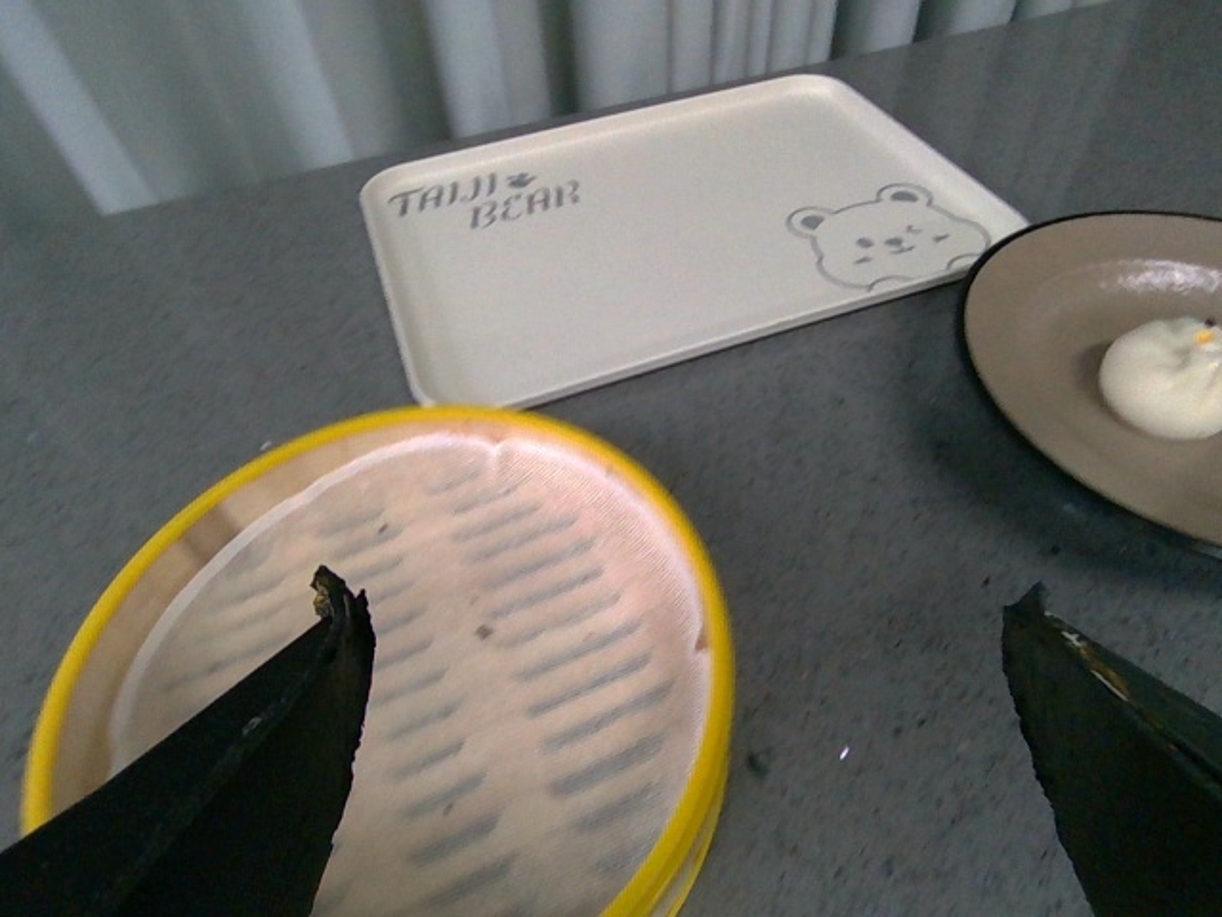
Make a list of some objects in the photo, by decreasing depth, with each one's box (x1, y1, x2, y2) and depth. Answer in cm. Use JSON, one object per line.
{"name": "white rectangular tray", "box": [361, 76, 1025, 407], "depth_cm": 48.5}
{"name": "brown plate", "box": [964, 212, 1222, 544], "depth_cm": 38.3}

